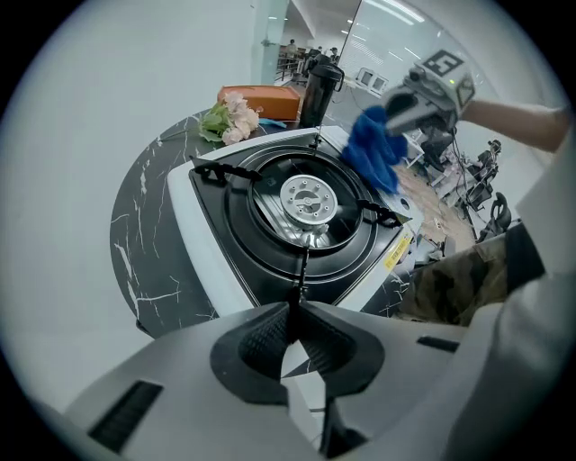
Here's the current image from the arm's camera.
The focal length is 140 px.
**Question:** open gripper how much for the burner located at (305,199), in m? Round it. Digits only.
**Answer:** 0.07

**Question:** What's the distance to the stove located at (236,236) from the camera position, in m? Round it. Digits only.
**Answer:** 0.12

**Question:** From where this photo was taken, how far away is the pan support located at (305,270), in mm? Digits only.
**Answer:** 131

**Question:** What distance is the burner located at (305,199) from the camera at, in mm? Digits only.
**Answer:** 152

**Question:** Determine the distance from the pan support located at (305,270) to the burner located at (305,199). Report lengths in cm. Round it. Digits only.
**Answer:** 8

